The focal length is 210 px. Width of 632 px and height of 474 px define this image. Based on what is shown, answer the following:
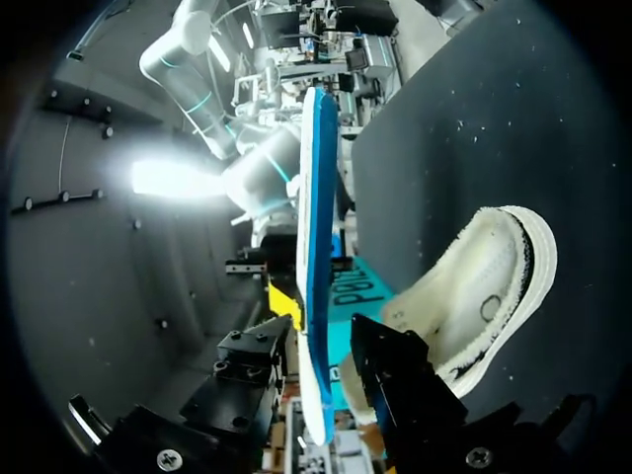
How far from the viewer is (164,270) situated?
2.453m

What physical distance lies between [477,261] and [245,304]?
529.3 centimetres

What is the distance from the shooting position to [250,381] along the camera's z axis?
0.061 m

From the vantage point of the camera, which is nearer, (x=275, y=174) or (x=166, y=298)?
(x=275, y=174)

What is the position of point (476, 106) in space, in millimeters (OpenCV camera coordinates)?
(141, -125, 120)

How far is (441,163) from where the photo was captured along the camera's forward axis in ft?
0.669

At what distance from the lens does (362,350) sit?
0.082 m

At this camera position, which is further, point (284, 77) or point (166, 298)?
point (166, 298)

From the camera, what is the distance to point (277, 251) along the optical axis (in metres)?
0.216

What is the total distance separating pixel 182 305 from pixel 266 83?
335.8cm

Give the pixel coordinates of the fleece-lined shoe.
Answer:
[474, 297]

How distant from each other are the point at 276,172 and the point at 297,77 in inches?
81.08

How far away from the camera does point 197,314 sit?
324.7 cm

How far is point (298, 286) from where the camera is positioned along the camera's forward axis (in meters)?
0.142

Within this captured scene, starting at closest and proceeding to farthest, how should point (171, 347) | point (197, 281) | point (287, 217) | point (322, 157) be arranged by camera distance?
point (322, 157), point (287, 217), point (171, 347), point (197, 281)

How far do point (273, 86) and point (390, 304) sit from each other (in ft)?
6.199

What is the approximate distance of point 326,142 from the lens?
0.071 m

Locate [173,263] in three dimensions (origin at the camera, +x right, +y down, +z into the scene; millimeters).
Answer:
(-2345, 321, 2678)
